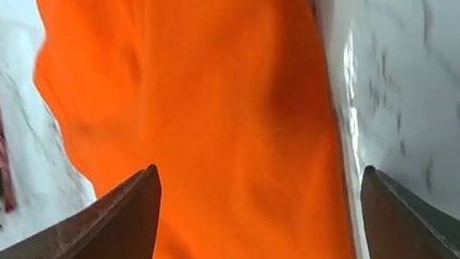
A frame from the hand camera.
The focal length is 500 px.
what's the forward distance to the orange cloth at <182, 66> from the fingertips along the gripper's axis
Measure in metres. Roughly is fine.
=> 0.05 m.
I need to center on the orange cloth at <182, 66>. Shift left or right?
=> Left.
